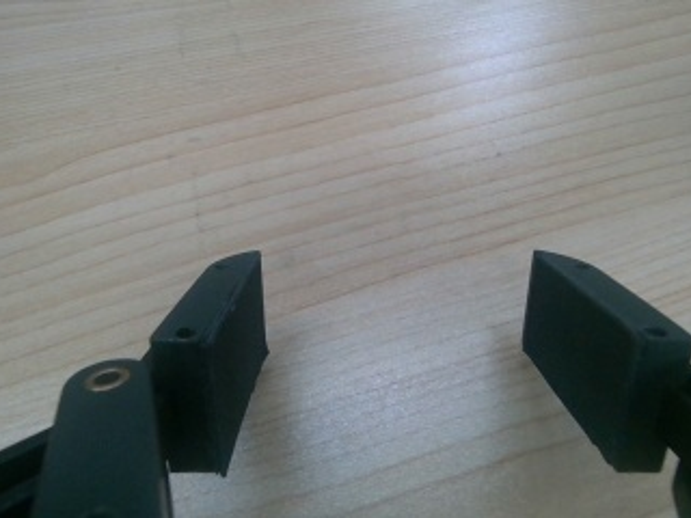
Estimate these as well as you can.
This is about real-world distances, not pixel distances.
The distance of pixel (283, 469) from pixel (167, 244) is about 7cm.
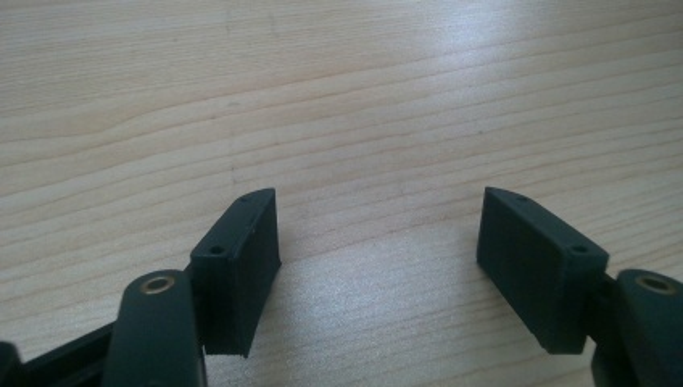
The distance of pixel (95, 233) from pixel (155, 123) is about 5cm.
